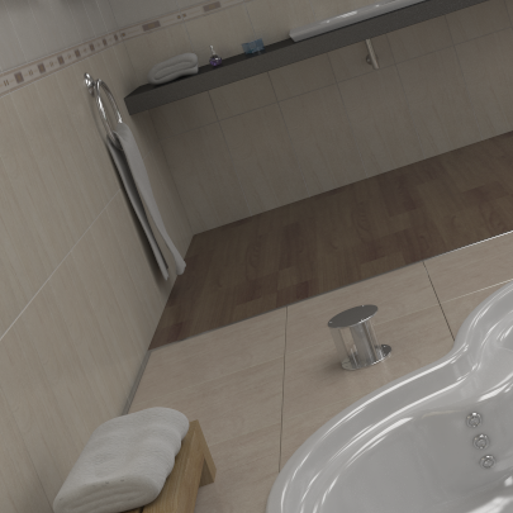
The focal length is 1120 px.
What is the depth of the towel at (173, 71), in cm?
517.9
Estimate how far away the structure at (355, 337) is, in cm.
318.7
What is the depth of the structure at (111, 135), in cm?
437.9
